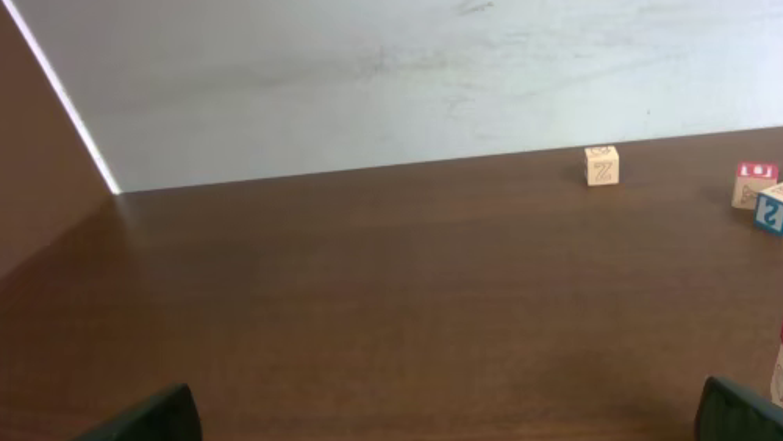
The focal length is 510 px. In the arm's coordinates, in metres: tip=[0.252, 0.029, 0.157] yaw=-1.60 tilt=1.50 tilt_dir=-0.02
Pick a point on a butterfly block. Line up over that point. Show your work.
Butterfly block: pixel (754, 172)
Spot straight below the gripper: below the picture
Gap right in the picture ≈ 0.243 m
Gap up in the picture ≈ 0.332 m
Picture right, in the arm's axes = (cos(yaw), sin(yaw)) = (cos(-1.60), sin(-1.60)) = (-0.029, -1.000)
Picture up, in the arm's axes = (-sin(yaw), cos(yaw)) = (1.000, -0.029)
Move = gap right × picture right + gap up × picture up = 0.243 × (-0.029, -1.000) + 0.332 × (1.000, -0.029) = (0.325, -0.253) m
Goal = tip + move = (0.252, 0.029) + (0.325, -0.253) = (0.577, -0.224) m
Length of the move = √(0.325² + (-0.253)²) = 0.412 m
Lined up already (within 0.02 m)? 0.412 ≥ 0.02, so no
